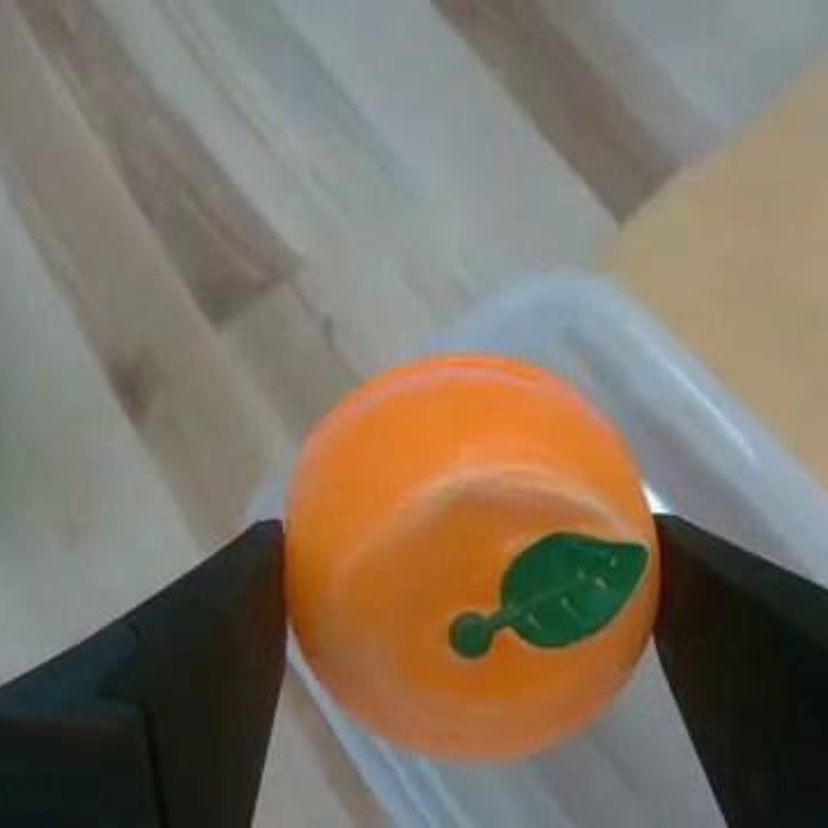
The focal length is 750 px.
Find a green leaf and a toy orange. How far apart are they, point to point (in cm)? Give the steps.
Green leaf: at (573, 576), depth ≈ 8.6 cm
Toy orange: at (472, 562), depth ≈ 8.6 cm
Difference across the image ≈ 1.2 cm
Depth difference = 8.6 - 8.6 = 0.0 cm
Total distance = √(difference across the image² + depth difference²) = √(1.2² + 0.0²) = 1.2 cm
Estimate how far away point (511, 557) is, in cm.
8.6
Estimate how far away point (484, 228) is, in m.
0.25
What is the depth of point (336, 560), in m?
0.09
